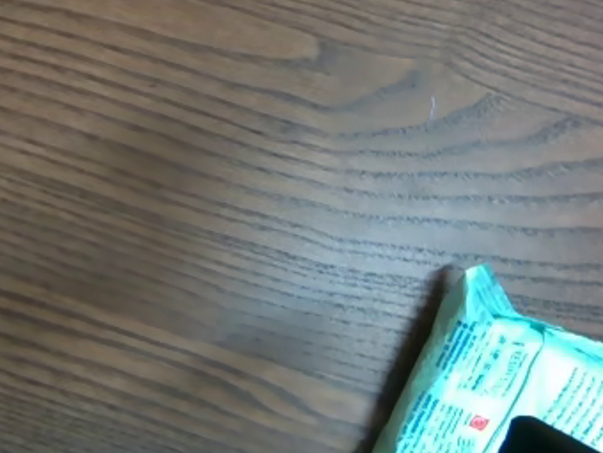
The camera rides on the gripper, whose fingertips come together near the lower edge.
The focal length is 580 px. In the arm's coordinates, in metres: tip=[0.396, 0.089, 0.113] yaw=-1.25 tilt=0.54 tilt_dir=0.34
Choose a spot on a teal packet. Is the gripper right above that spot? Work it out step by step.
Teal packet: pixel (506, 368)
Going straight down, the gripper lands at: (219, 355)
Gap right in the picture ≈ 0.090 m
Gap up in the picture ≈ -0.001 m
Picture right, in the arm's axes = (cos(yaw), sin(yaw)) = (cos(-1.25), sin(-1.25)) = (0.315, -0.949)
Picture up, in the arm's axes = (-sin(yaw), cos(yaw)) = (0.949, 0.315)
Move = gap right × picture right + gap up × picture up = 0.090 × (0.315, -0.949) + (-0.001) × (0.949, 0.315) = (0.027, -0.086) m
Goal = tip + move = (0.396, 0.089) + (0.027, -0.086) = (0.423, 0.003) m
Length of the move = √(0.027² + (-0.086)²) = 0.090 m
Lined up (within 0.02 m)? 0.090 ≥ 0.02, so no
